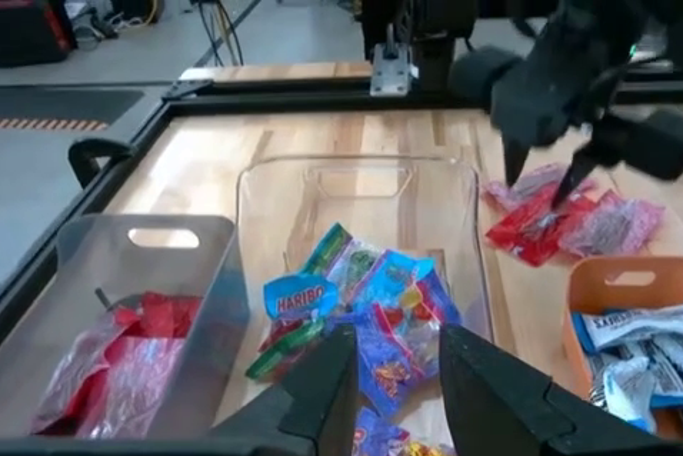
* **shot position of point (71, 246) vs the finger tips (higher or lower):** Higher
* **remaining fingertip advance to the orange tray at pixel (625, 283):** 20.4 cm
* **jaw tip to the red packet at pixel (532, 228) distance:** 35.6 cm
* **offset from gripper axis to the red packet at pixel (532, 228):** Right by 15.1 cm / down by 6.1 cm
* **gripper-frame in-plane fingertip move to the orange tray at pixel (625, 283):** Right by 17.8 cm / down by 7.0 cm
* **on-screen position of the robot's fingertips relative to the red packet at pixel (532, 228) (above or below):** Below
